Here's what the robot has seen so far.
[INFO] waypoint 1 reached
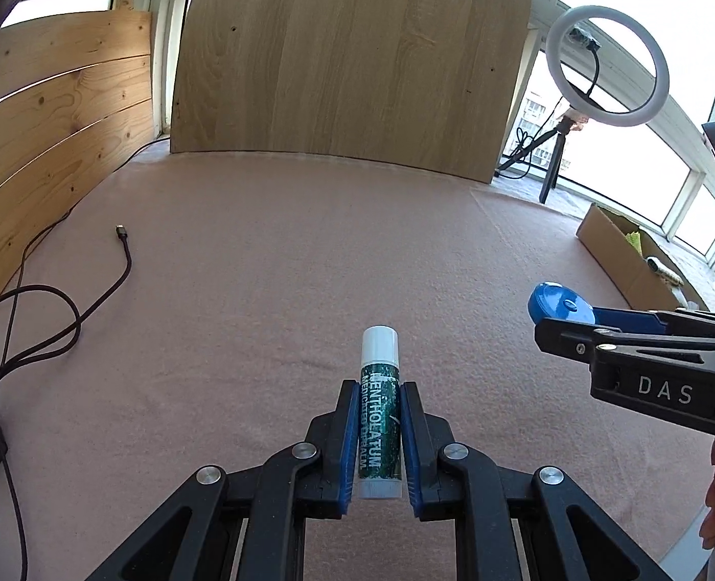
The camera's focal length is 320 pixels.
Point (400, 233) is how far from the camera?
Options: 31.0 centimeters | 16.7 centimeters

31.0 centimeters

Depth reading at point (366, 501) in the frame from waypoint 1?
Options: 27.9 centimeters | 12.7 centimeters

12.7 centimeters

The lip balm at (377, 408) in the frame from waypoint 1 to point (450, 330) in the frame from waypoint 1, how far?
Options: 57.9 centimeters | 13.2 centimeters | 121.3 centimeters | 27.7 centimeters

13.2 centimeters

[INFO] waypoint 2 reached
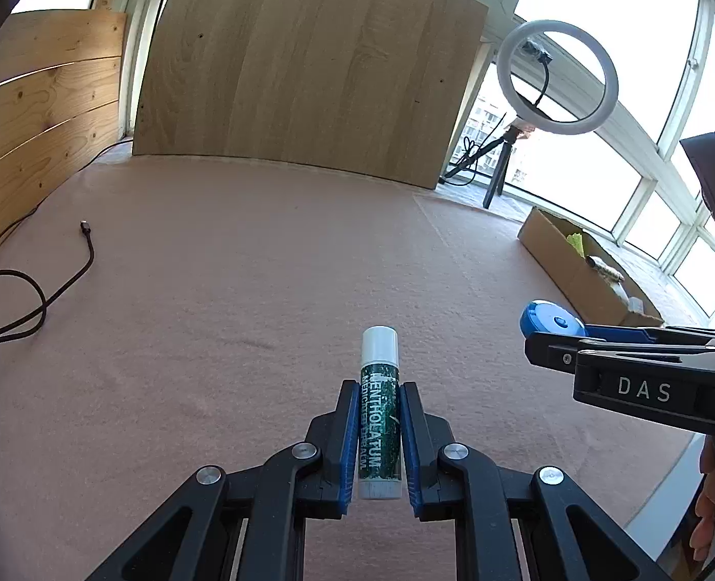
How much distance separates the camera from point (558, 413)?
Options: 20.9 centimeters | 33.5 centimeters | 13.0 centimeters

20.9 centimeters

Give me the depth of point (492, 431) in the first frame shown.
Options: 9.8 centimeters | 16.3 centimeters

16.3 centimeters

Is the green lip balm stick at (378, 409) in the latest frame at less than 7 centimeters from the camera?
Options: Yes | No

No

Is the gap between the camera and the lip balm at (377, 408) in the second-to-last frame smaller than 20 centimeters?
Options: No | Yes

Yes

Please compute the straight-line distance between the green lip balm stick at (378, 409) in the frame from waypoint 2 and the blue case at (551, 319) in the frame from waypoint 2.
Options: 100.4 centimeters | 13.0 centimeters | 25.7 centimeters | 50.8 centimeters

13.0 centimeters

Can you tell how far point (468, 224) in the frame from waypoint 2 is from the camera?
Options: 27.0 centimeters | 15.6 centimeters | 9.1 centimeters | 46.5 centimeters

46.5 centimeters

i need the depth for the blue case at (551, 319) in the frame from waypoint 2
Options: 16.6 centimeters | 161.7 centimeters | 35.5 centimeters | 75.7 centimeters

16.6 centimeters

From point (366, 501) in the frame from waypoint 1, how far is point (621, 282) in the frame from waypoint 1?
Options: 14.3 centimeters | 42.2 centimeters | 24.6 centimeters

42.2 centimeters

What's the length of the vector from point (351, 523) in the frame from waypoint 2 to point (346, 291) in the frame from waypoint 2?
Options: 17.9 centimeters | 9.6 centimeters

17.9 centimeters

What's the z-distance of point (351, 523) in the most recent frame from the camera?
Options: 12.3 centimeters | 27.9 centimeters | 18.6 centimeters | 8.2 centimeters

12.3 centimeters

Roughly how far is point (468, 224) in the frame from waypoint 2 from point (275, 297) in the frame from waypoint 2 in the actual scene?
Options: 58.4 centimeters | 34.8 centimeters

34.8 centimeters

